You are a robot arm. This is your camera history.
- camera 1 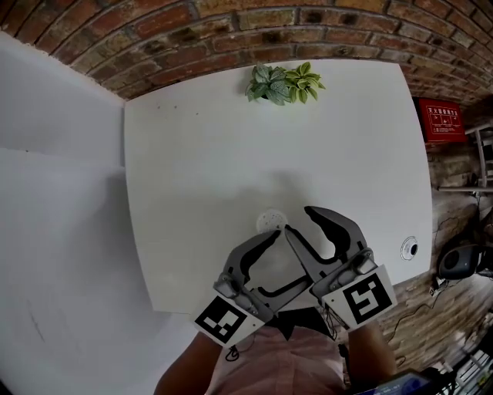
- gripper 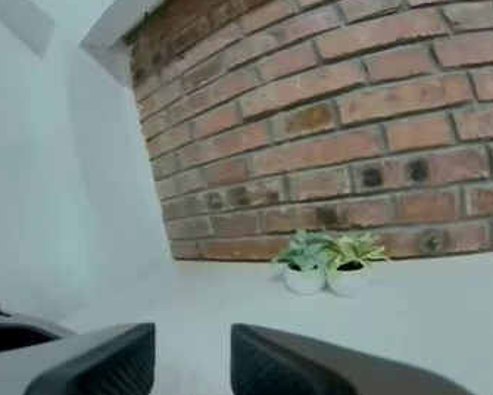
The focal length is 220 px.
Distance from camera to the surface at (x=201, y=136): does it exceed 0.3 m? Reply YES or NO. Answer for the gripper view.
YES
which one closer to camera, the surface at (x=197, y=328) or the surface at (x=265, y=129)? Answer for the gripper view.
the surface at (x=197, y=328)
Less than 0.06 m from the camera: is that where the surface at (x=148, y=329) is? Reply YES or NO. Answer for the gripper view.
NO
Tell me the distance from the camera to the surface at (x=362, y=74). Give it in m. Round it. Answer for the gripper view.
approximately 0.35 m
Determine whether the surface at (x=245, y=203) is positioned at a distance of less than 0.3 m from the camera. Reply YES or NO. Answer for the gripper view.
NO
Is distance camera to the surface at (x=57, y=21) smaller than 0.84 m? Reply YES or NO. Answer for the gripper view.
YES
